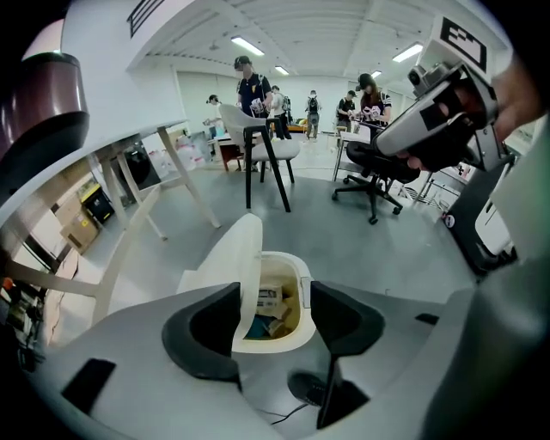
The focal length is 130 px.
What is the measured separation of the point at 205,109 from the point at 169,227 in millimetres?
4707

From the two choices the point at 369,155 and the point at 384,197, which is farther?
the point at 384,197

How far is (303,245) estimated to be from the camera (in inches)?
33.49

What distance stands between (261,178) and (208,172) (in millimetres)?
1180

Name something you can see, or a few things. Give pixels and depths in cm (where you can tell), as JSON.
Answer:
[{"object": "lid", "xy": [247, 266]}, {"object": "bin", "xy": [292, 330]}, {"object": "chair", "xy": [267, 146], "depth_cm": 70.7}]

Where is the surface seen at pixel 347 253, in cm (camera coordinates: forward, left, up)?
(78.2, -45.9, -21.1)

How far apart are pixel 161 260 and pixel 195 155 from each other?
2689mm

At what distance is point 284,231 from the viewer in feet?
3.098

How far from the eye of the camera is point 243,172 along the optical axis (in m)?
1.786

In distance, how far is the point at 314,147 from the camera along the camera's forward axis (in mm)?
3524

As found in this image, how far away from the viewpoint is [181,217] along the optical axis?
114.8cm

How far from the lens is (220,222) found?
41.55 inches

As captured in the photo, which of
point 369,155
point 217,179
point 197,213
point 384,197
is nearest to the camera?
point 369,155

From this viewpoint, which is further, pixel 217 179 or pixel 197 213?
pixel 217 179

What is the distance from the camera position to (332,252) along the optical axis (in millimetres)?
798

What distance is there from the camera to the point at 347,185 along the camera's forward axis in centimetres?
135.9

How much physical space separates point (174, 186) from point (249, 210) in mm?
623

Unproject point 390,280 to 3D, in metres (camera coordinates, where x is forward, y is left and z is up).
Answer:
(0.611, -0.699, -0.369)
